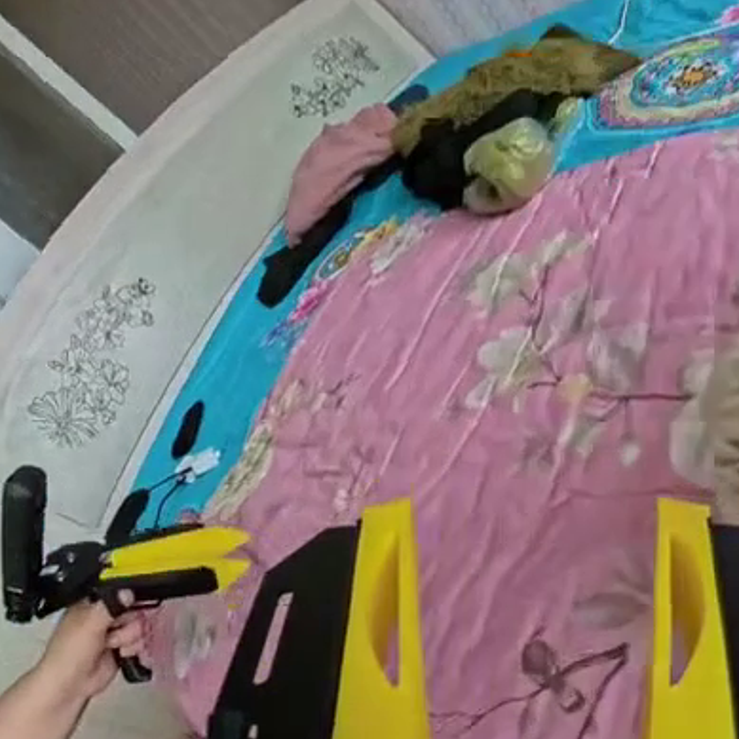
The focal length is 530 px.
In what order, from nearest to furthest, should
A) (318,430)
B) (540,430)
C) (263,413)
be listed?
(540,430) → (318,430) → (263,413)

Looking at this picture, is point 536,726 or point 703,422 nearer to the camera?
point 536,726

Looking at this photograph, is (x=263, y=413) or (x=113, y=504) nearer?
(x=263, y=413)

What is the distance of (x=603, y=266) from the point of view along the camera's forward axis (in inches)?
20.46

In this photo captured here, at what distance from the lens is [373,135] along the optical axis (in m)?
1.255

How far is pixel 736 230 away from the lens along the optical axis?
1.369 ft

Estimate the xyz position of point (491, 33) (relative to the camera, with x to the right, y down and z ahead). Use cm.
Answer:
(33.5, -120.4, 171.9)

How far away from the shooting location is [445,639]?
0.374 m

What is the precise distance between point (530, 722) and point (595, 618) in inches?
3.32

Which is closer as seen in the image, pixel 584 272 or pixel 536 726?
pixel 536 726

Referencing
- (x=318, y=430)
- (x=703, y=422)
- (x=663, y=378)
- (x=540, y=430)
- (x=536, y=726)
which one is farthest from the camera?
(x=318, y=430)

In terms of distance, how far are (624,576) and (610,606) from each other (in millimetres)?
23

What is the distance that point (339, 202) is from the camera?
4.287 ft

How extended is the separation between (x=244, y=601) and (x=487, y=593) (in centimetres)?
34.9

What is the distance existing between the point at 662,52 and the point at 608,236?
510mm

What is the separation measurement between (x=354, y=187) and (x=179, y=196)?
47.7 cm

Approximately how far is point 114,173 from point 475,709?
146.2 centimetres

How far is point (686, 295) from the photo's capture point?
0.419m

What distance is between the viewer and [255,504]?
73.0 cm

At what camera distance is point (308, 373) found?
0.867m

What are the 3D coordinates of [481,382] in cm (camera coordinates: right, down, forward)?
(11.3, 1.2, 54.3)

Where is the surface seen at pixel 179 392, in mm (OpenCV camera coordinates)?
(-477, 40, 1342)

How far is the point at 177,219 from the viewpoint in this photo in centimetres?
139.5
